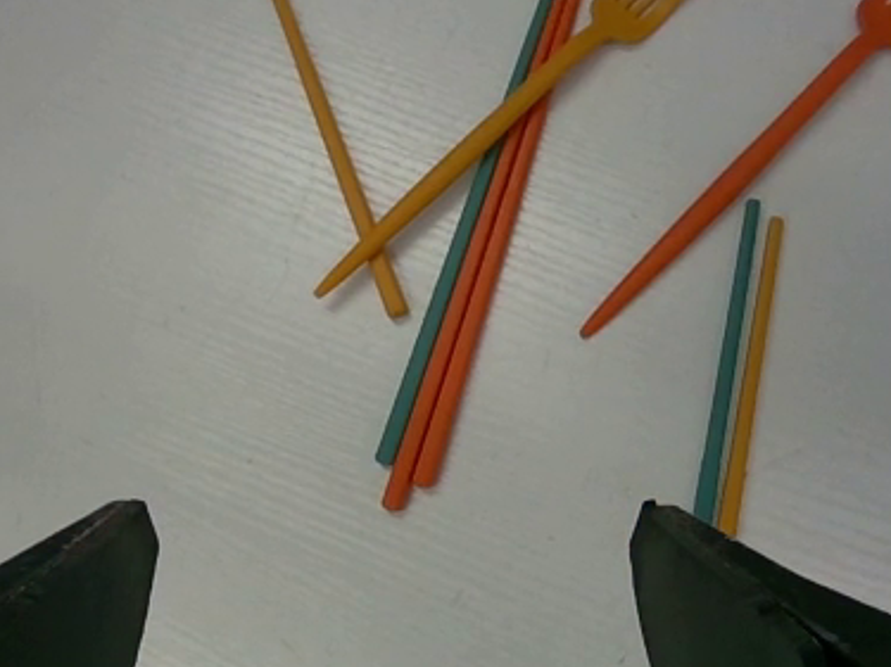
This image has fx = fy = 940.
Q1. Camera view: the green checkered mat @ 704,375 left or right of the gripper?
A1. Not in this picture.

Q2. Locate a yellow fork with one point.
A2. 585,48

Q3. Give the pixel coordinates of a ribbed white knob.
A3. Ribbed white knob not found.

Q4. Point to an orange stick, then give the depth in millimetres.
A4. 310,86, 335 mm

Q5. Sideways distance, fingertips to the orange fork @ 816,93? I need it in millimetres.
A5. 133 mm right.

